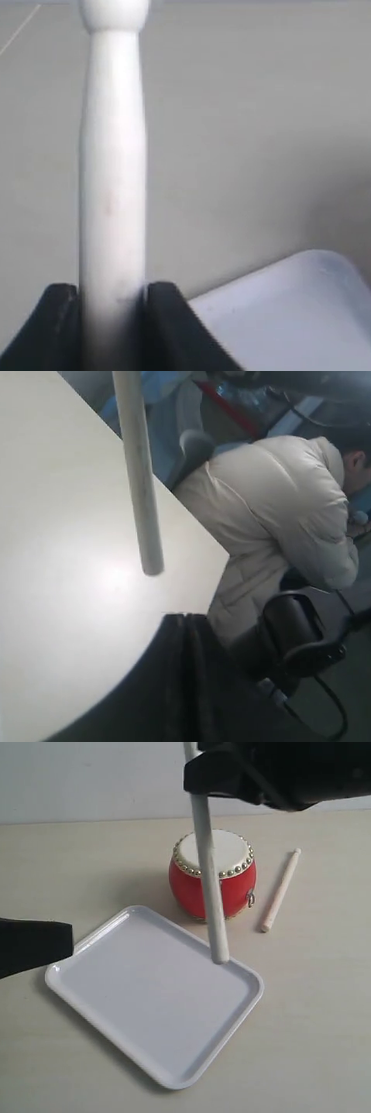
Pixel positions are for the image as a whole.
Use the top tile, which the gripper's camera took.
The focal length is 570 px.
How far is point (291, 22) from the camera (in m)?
0.63
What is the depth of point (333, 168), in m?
0.49
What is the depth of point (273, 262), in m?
0.46
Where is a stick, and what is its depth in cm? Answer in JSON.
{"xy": [115, 145], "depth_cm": 11.0}
